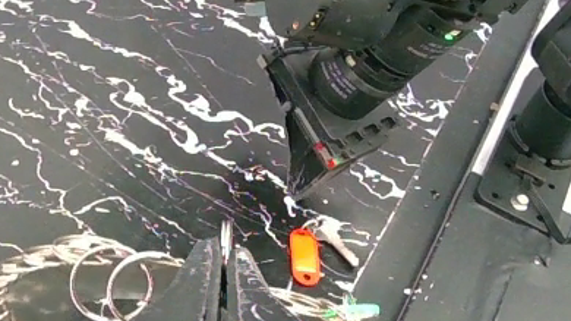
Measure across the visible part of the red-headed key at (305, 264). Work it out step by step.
Physical size ≈ 4.7 cm
Edge pixels: (301, 228), (308, 287)
Apparent size = √((308 − 301)² + (287 − 228)²) = 59 px
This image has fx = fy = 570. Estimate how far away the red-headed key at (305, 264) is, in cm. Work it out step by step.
Depth = focal length × physical size ÷ apparent size = 570 × 4.7 ÷ 59 = 45.4 cm
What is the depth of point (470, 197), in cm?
49.4
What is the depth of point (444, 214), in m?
0.49
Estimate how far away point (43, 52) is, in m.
0.56
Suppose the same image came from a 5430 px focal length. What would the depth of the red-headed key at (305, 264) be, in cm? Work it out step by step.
Depth = focal length × physical size ÷ apparent size = 5430 × 4.7 ÷ 59 = 432.6 cm
